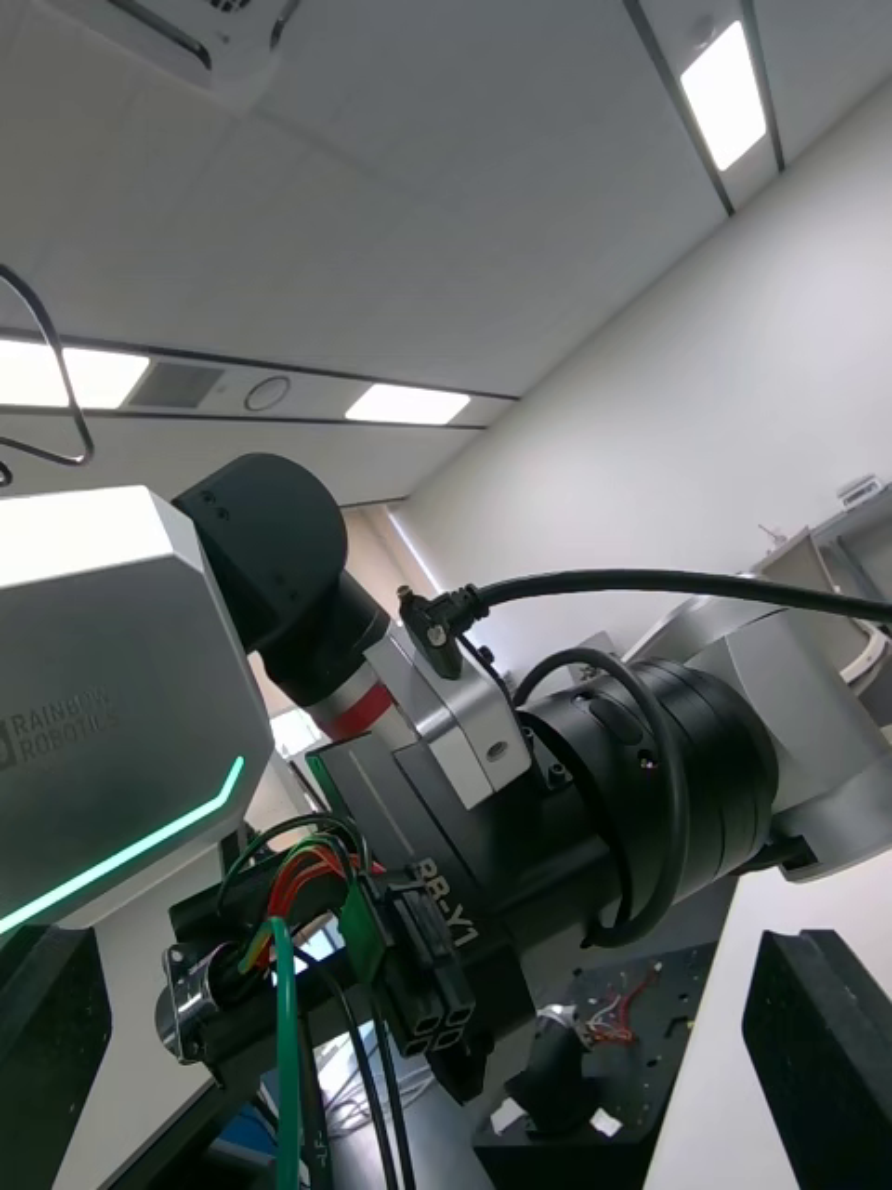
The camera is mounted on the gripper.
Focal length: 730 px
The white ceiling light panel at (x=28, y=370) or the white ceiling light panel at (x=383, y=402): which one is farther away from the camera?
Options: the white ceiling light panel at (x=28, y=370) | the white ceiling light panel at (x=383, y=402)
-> the white ceiling light panel at (x=383, y=402)
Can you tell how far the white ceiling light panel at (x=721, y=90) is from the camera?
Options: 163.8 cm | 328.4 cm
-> 328.4 cm
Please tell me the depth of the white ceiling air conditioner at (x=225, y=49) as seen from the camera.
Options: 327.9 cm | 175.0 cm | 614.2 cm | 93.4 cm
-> 175.0 cm
